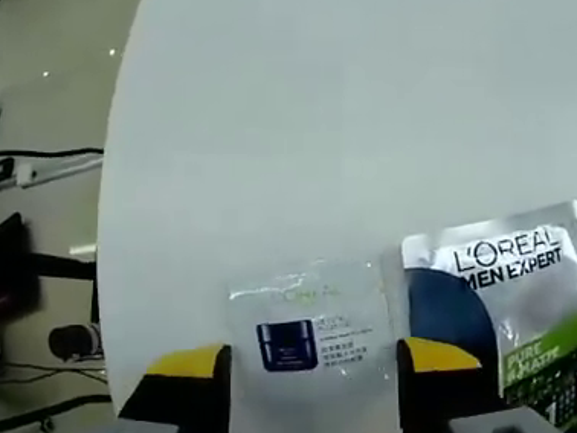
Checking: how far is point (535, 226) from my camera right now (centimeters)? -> Around 12.4 cm.
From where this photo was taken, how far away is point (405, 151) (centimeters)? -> Around 13.7 cm.
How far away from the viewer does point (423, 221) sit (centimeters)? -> Around 13.0 cm.
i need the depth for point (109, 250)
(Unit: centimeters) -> Around 13.7 cm.
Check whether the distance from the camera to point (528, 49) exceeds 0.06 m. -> Yep.
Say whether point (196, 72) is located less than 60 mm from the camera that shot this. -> Nope.
